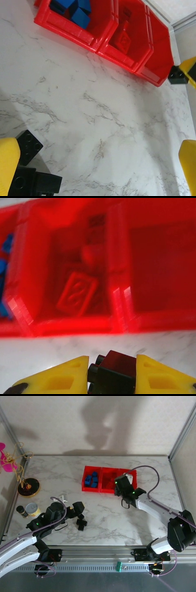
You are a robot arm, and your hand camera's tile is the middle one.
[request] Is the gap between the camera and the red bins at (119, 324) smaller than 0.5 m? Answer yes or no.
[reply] Yes
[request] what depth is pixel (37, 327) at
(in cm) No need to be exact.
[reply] 22 cm
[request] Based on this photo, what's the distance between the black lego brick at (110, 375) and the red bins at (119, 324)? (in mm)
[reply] 112 mm
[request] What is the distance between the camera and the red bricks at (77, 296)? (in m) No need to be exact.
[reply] 0.21 m
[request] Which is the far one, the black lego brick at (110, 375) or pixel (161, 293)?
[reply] Pixel (161, 293)
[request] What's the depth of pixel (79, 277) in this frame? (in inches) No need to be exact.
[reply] 9 in
